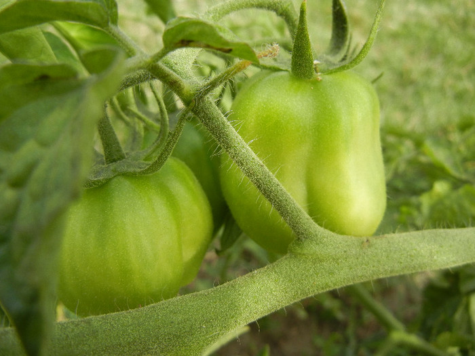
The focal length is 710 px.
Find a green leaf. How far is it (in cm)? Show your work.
Pixel: (205, 38)
Opposite edges: (165, 28), (256, 55)
Span in the image = √((256 − 165)² + (55 − 28)²) = 95 px
Physical span ≈ 2.4 cm
Distance from the camera = focal length × physical span / span in the image = 710 × 2.4 / 95 = 17.9 cm
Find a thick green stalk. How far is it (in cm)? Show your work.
Pixel: (256, 169)
Opposite edges: (197, 102), (319, 237)
Span in the image = √((319 − 197)² + (237 − 102)²) = 182 px
Physical span ≈ 5.5 cm
Distance from the camera = focal length × physical span / span in the image = 710 × 5.5 / 182 = 21.5 cm
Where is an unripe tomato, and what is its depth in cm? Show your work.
Pixel: (309, 154)
Opposite edges: (286, 250), (307, 79)
Span in the image = √((307 − 286)² + (250 − 79)²) = 172 px
Physical span ≈ 6.0 cm
Distance from the camera = focal length × physical span / span in the image = 710 × 6.0 / 172 = 24.8 cm
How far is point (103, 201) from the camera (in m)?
0.228
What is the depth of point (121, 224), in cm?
22.6
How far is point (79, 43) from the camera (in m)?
0.281
